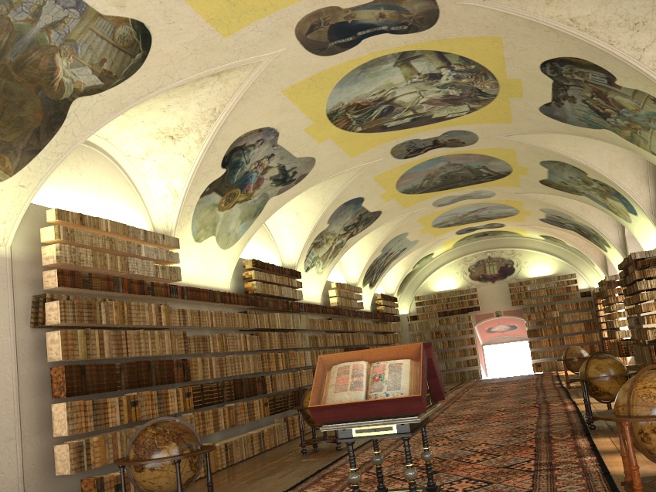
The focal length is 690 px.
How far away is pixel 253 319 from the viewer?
17.5 meters

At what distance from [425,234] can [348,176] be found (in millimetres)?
12586

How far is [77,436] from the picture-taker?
442 inches

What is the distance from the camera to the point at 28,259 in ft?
35.6

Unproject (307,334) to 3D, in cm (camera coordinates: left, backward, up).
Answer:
(63, -2145, -279)

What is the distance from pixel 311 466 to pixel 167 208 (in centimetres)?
609

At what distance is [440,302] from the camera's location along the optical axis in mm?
37314

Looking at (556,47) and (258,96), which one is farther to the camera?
(258,96)

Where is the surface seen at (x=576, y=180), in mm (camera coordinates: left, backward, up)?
(-7665, -21324, 2021)

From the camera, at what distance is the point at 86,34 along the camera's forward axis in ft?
30.8

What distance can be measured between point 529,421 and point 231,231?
27.3ft

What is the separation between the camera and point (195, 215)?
15.2 meters

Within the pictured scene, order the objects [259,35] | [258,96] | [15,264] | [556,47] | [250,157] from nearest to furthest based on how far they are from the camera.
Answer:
[15,264] < [259,35] < [556,47] < [258,96] < [250,157]

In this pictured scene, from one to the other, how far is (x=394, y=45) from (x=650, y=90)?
461 centimetres

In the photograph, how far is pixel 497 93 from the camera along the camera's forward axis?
15285 mm

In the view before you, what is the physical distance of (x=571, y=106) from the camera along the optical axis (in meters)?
15.0

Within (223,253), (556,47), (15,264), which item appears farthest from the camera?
(223,253)

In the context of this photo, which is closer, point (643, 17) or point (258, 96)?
point (643, 17)

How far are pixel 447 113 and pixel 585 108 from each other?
326cm

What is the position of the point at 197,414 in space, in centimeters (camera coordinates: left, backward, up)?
(268, -1393, -345)

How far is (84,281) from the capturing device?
11114mm

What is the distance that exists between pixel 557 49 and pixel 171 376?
937cm

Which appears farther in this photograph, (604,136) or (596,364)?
(604,136)
